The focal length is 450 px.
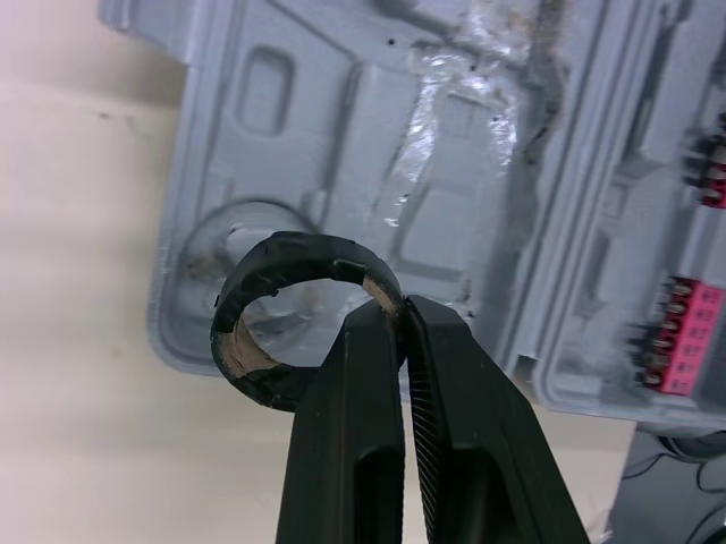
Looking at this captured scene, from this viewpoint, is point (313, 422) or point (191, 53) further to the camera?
point (191, 53)

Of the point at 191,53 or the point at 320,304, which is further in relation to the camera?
the point at 320,304

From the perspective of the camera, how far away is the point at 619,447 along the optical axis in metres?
0.211

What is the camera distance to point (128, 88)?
5.59 inches

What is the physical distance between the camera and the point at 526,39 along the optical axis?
6.14 inches

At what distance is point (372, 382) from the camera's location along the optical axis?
0.218ft

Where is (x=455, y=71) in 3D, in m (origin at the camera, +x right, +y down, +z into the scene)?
(0.034, -0.070, 0.155)

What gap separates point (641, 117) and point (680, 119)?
19mm

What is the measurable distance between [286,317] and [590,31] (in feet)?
0.478

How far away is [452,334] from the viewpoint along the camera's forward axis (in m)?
0.077

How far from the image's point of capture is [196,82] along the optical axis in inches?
5.13

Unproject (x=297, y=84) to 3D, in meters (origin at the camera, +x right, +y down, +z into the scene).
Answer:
(-0.020, -0.061, 0.144)

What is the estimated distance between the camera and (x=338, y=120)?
14.8 cm

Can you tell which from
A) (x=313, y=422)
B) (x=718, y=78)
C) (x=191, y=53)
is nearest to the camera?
(x=313, y=422)

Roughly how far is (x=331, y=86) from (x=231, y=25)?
0.113 feet

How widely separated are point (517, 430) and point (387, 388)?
1.9cm

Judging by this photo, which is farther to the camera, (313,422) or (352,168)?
(352,168)

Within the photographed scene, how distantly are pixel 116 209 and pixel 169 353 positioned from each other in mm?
52

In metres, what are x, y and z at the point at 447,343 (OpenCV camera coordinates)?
(0.015, 0.012, 0.074)

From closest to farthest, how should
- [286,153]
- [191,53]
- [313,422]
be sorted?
[313,422] → [191,53] → [286,153]

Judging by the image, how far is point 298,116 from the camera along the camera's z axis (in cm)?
14.6

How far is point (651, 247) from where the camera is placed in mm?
179

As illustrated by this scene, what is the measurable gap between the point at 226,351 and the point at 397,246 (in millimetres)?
86
